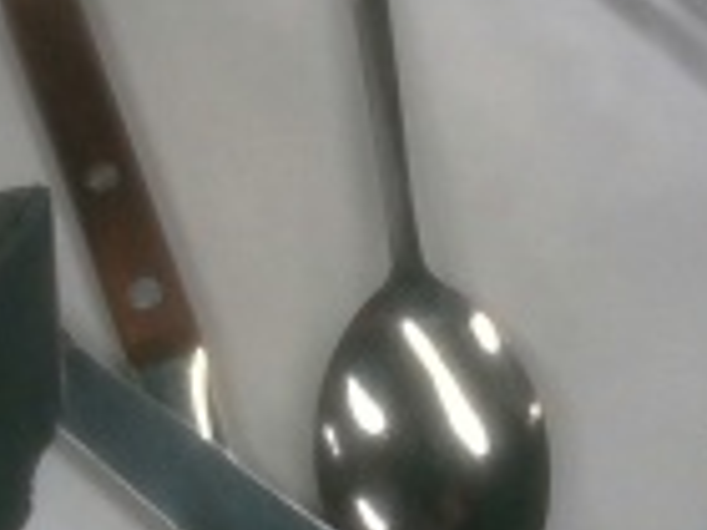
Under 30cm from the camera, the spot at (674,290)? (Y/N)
Y.
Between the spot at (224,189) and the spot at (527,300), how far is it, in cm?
approx 6.1cm
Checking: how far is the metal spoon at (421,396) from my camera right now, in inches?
That's 7.1in.
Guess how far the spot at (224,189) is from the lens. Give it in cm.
About 21.3cm from the camera.
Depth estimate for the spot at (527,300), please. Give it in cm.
That's 20.1cm.
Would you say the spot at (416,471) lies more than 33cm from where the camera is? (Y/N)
N.
